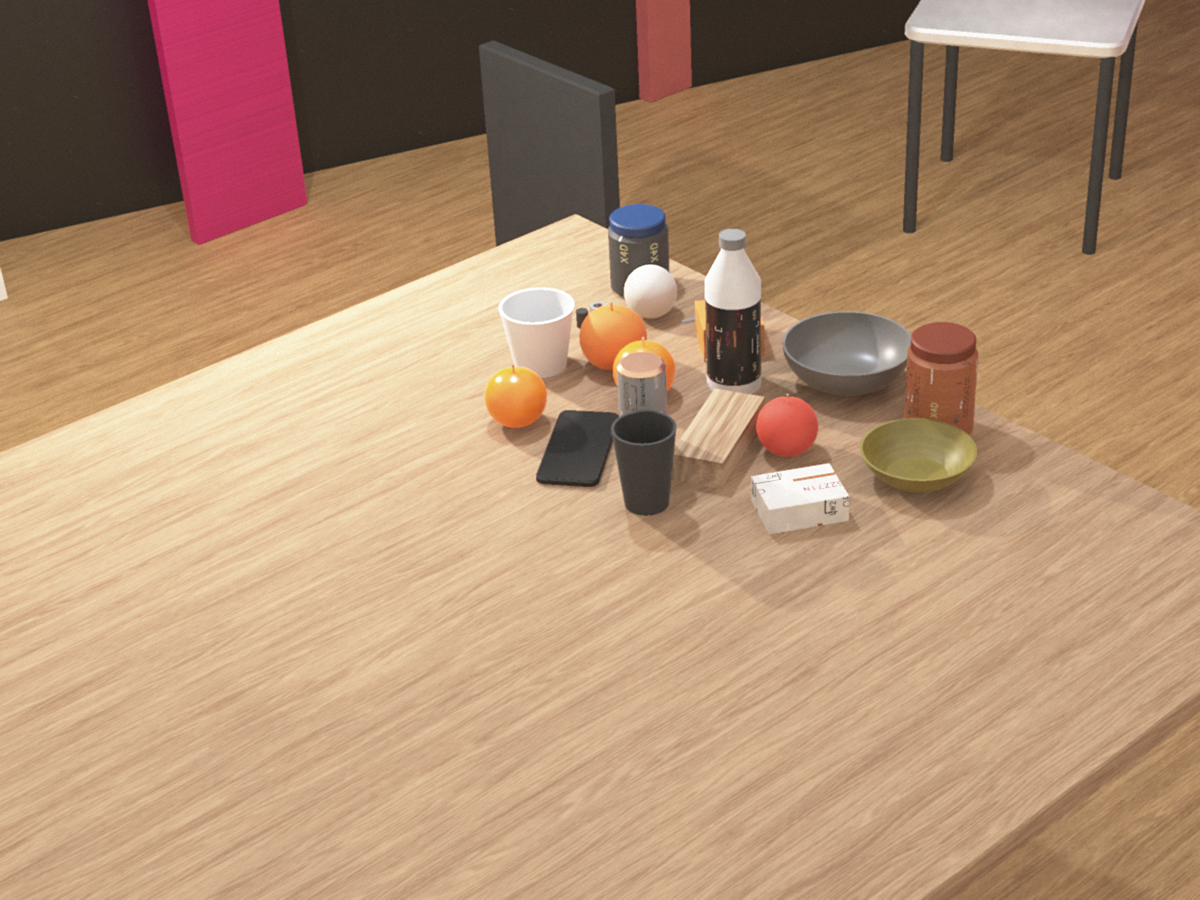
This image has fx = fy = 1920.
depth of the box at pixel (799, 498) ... 2.02 m.
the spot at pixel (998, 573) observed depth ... 1.95 m.
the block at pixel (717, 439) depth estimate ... 2.12 m.
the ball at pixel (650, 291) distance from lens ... 2.38 m.
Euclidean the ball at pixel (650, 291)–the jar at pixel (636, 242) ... 0.08 m.
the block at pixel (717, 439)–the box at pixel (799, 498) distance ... 0.14 m.
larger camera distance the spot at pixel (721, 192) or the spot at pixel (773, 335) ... The spot at pixel (721, 192).
